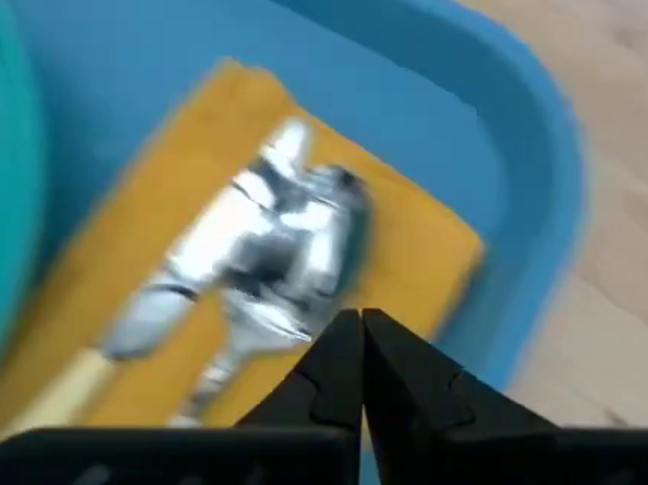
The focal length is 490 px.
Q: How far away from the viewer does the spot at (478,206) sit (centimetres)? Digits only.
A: 18
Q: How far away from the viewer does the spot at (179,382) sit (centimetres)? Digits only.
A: 16
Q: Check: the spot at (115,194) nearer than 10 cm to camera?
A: no
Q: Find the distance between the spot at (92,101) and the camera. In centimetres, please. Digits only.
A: 19
